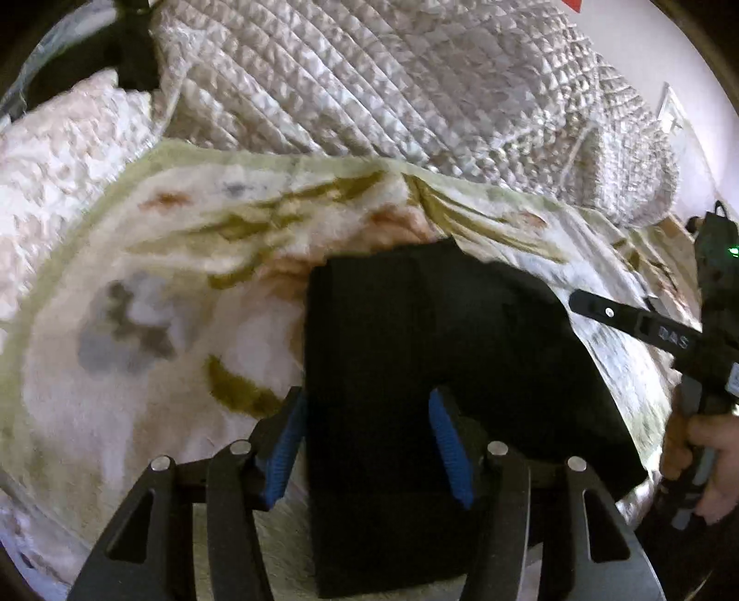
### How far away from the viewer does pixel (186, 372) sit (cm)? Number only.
13

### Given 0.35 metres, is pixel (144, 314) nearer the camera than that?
yes

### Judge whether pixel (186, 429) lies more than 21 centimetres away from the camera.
no

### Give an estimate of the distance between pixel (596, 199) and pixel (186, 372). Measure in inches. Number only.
33

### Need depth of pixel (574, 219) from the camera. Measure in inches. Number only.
15

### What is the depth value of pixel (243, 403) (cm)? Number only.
13

